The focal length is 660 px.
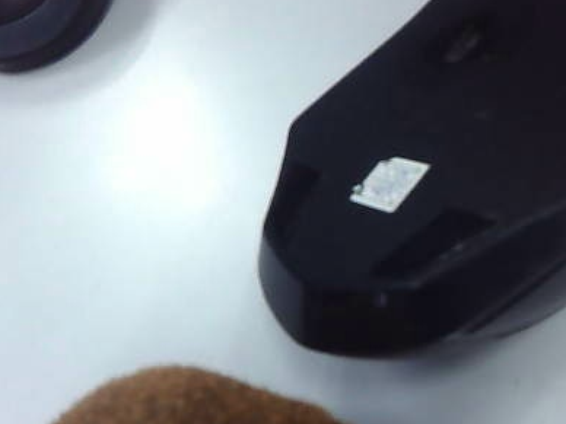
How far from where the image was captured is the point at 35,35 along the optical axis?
0.193 m

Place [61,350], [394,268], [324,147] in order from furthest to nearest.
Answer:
[61,350]
[324,147]
[394,268]

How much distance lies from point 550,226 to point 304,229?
39 millimetres

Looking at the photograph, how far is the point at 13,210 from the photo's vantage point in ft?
0.561

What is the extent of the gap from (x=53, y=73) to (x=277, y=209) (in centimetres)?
11.4

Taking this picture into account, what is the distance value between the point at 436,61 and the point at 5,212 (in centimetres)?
11.3

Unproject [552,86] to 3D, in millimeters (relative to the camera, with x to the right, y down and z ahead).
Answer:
(41, -19, 101)

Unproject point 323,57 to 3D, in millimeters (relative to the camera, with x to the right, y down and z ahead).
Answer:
(11, -42, 182)

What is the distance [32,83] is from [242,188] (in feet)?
0.264

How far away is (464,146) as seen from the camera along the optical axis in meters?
0.102

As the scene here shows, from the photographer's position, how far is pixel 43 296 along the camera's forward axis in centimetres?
15.3

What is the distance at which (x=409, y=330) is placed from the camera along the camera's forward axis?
9.2 centimetres

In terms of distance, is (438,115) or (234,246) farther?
(234,246)

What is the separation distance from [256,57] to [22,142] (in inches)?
2.66

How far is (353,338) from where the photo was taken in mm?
96

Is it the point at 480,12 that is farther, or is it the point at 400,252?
the point at 480,12

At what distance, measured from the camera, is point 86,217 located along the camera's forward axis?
0.165 metres

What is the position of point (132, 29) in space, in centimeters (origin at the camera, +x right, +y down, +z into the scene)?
(-4.5, -5.5, 20.5)

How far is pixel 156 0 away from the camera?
0.694 ft

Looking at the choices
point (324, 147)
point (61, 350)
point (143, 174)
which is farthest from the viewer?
point (143, 174)

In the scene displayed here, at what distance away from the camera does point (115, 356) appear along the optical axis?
0.140 m

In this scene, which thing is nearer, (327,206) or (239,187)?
(327,206)

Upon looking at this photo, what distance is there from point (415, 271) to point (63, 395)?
8.4 cm
